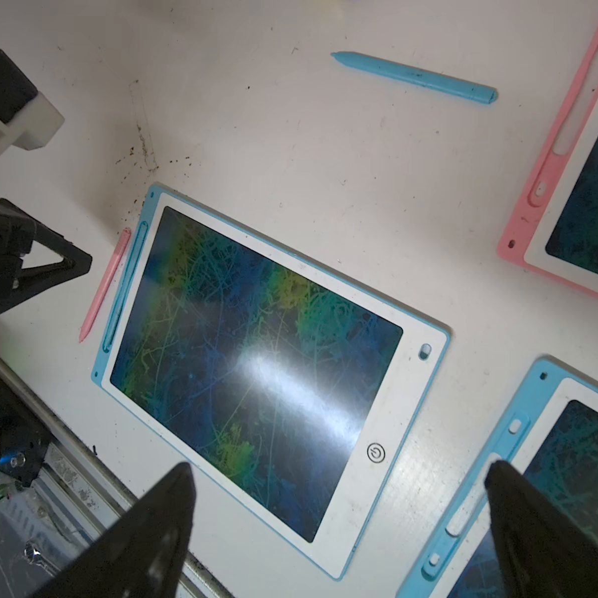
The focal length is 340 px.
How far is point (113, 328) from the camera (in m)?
0.323
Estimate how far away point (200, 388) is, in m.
0.287
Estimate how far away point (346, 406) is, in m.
0.243
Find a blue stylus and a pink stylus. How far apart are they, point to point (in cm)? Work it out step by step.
Blue stylus: at (483, 94), depth ≈ 21.5 cm
Pink stylus: at (124, 235), depth ≈ 31.8 cm
Difference in the image plane ≈ 30.2 cm
Depth difference = 31.8 - 21.5 = 10.3 cm
Total distance = sqrt(difference in the image plane^2 + depth difference^2) = sqrt(30.2^2 + 10.3^2) = 31.9 cm
